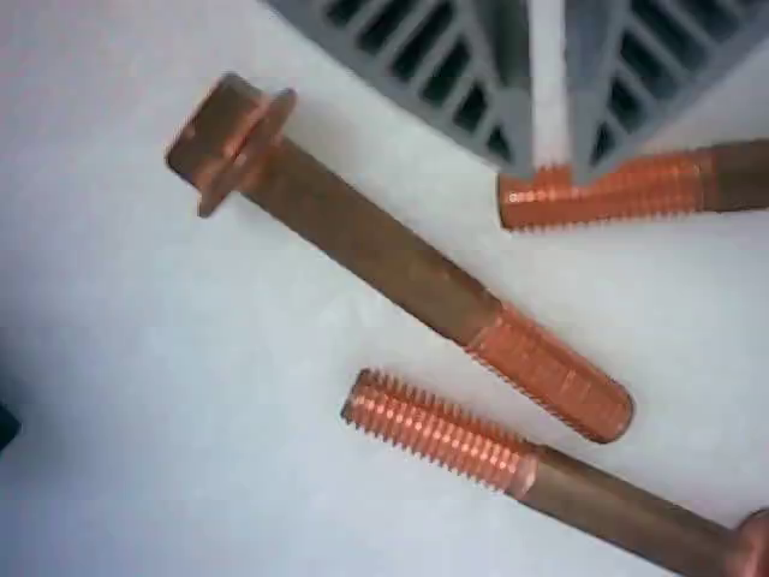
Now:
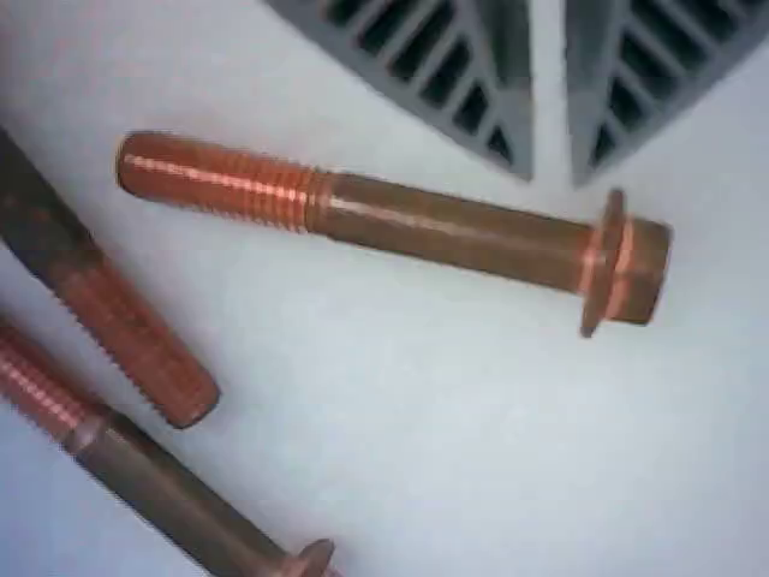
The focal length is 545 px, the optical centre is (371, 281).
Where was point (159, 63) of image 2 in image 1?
out of view
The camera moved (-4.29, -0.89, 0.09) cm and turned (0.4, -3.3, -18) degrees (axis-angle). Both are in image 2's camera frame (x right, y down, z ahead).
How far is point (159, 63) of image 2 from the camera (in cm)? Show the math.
Match in image 1: out of view, so can't triangulate
Estimated depth ≈ 19.3 cm
